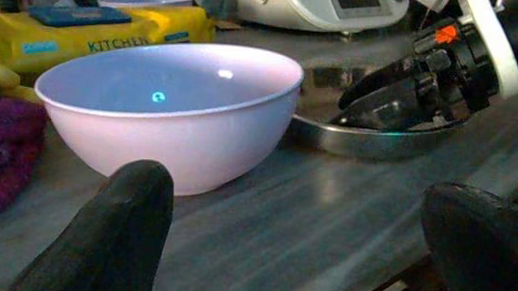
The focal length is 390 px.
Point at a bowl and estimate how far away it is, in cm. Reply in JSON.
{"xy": [207, 117], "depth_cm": 16.8}
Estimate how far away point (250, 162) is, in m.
0.210
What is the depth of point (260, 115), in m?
0.181
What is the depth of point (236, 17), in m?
0.757
